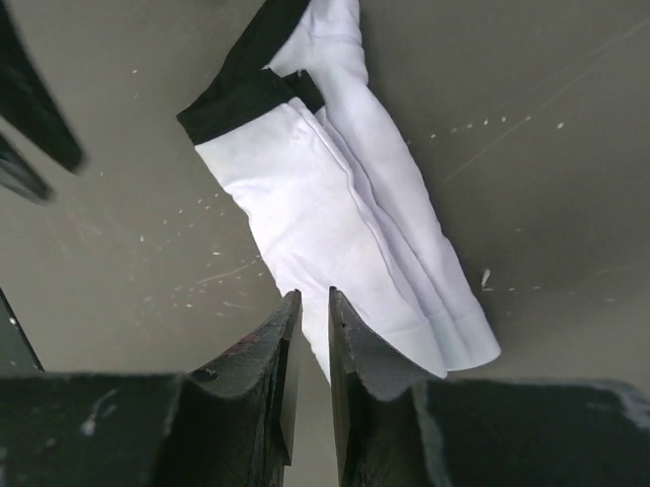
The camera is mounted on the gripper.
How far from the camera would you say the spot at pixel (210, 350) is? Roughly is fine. Around 0.26 m.
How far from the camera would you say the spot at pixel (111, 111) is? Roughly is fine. Around 0.27 m.
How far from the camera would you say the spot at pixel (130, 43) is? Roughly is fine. Around 0.26 m.
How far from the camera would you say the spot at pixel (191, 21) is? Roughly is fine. Around 0.25 m.
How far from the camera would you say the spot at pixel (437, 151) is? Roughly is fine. Around 0.22 m.
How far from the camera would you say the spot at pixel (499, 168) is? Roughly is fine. Around 0.21 m.
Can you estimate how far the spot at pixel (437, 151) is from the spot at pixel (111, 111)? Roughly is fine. My estimate is 0.22 m.
